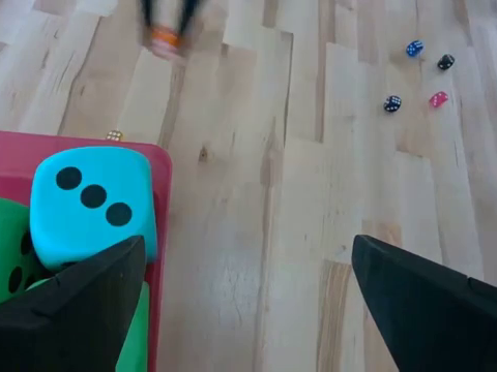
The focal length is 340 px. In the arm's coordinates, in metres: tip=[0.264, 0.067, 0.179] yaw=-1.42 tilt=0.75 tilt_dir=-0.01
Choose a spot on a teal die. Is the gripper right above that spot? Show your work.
Teal die: pixel (94, 208)
Spot straight below the gripper: (200, 295)
Error right in the image ≈ -0.079 m
Error up in the image ≈ 0.047 m
Image right, in the arm's axes = (cos(yaw), sin(yaw)) = (cos(-1.42), sin(-1.42)) = (0.150, -0.989)
Image up, in the arm's axes = (-sin(yaw), cos(yaw)) = (0.989, 0.150)
Move = error right · image right + error up · image up = -0.079 · (0.150, -0.989) + 0.047 · (0.989, 0.150) = (0.035, 0.085) m
Goal = tip + move = (0.264, 0.067) + (0.035, 0.085) = (0.299, 0.152) m
Distance to move = √(0.035² + 0.085²) = 0.092 m
Lined up (within 0.02 m)? 0.092 ≥ 0.02, so no
